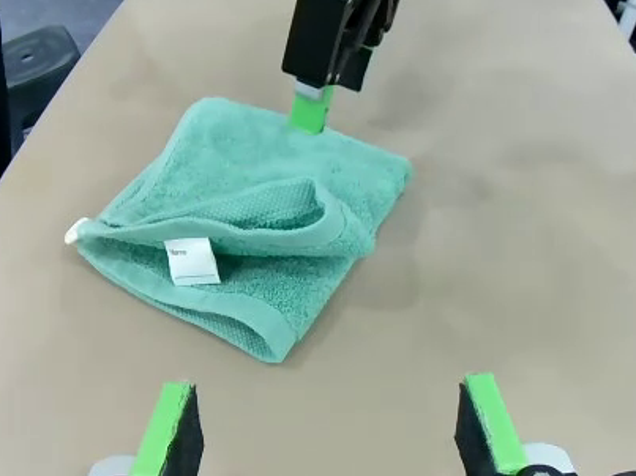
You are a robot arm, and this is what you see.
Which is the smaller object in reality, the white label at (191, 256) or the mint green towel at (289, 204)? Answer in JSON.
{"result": "white label"}
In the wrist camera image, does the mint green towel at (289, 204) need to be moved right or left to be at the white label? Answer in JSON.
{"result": "left"}
